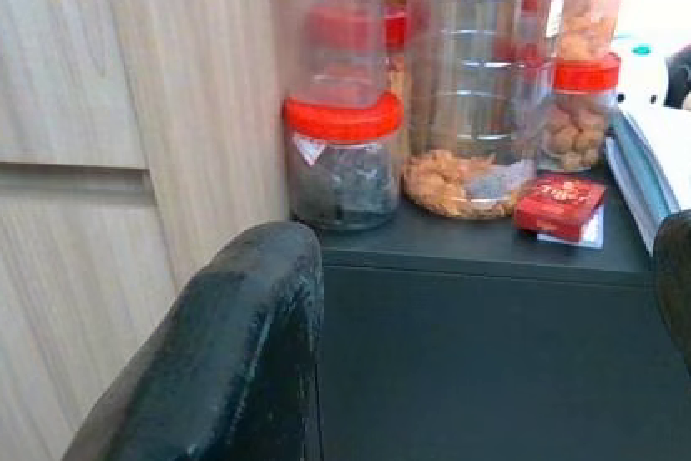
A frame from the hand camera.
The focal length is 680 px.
> How wide does the hand have to open to take the container at 342,151? (Unit: m)
0.095m
> what's the real distance the container at 342,151 to the box at 558,204
(Unit: m)
0.198m
> please estimate depth for the box at 558,204
(Unit: m)
0.611m
